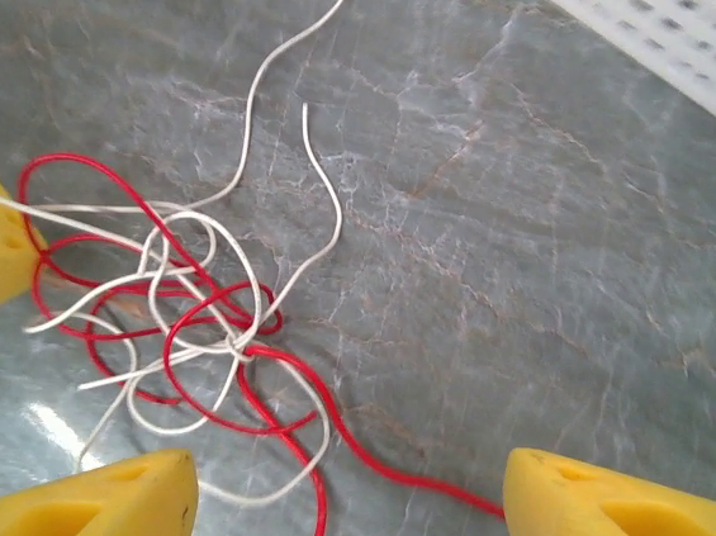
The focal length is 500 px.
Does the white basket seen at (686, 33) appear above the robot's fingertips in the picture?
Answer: yes
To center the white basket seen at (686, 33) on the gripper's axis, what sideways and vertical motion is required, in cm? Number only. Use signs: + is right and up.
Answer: (+10.4, +7.6)
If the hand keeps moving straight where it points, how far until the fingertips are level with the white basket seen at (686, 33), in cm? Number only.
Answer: 10.2
